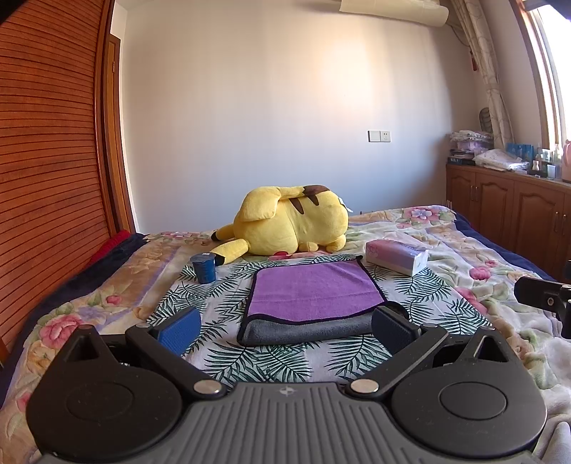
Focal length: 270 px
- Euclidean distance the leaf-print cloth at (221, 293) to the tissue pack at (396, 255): 17.4 in
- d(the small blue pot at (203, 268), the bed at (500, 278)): 31.4 in
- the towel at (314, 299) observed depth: 21.7 in
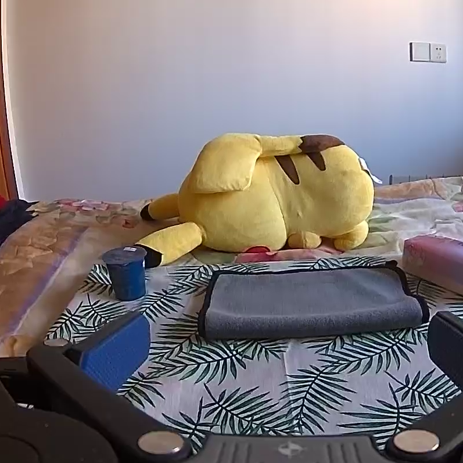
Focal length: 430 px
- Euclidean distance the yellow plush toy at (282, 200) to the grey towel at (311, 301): 11.2 in
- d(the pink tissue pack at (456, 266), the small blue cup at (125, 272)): 19.2 in
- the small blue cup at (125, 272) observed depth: 23.4 in
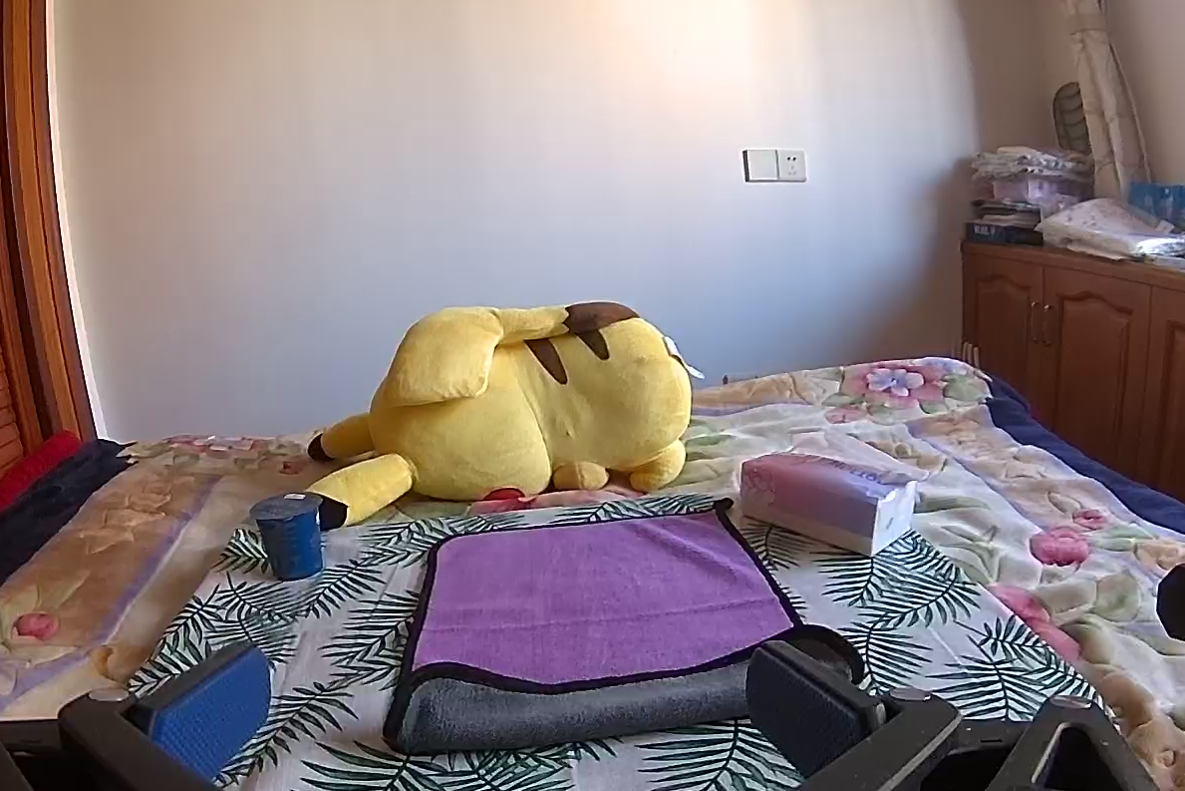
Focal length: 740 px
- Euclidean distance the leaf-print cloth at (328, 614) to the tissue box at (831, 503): 17.8 in
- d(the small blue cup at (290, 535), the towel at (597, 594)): 11.0 in
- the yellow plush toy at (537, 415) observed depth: 34.1 in
